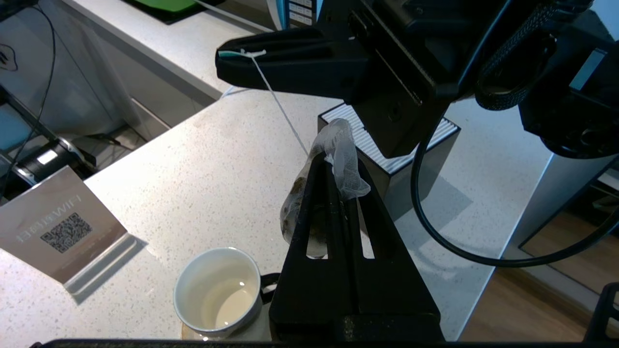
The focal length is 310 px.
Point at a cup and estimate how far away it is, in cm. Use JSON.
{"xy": [217, 289], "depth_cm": 36.4}
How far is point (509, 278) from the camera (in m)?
1.268
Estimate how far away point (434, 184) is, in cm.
53.5
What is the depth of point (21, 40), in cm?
113.1
